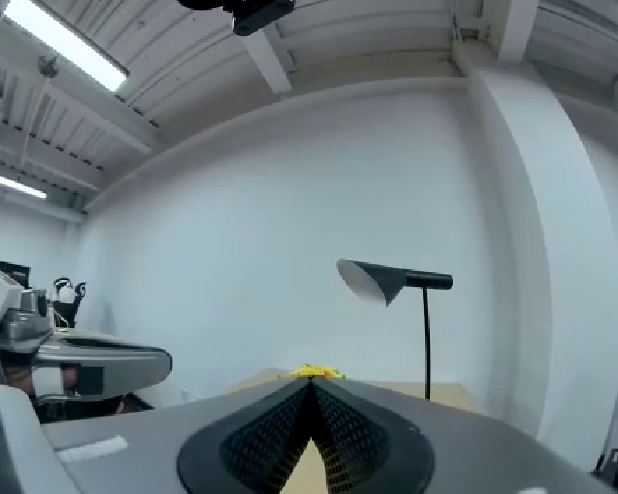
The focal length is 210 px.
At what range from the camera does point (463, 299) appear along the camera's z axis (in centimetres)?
86.5

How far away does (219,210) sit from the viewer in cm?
153.0

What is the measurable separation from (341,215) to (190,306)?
128.0 centimetres

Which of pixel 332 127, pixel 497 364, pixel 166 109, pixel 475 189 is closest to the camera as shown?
pixel 497 364

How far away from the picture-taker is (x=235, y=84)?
162.0 centimetres

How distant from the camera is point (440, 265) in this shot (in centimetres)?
94.4

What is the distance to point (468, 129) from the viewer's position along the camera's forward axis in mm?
1039

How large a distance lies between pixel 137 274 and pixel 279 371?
1842mm

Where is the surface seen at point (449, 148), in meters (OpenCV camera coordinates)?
(0.807, -0.592, 1.055)

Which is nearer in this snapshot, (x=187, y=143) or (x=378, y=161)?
(x=378, y=161)

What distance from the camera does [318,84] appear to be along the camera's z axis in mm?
1381

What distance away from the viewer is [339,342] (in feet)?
3.350

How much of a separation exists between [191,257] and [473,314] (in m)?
1.878

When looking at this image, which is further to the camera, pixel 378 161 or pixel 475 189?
pixel 378 161

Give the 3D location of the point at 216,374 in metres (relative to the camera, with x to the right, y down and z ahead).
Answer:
(-0.653, 0.878, 1.238)

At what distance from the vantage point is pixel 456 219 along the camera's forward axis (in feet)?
3.162

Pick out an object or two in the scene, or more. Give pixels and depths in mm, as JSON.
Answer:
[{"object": "lamp", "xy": [391, 281], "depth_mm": 426}]

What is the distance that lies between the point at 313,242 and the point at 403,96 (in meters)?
1.173
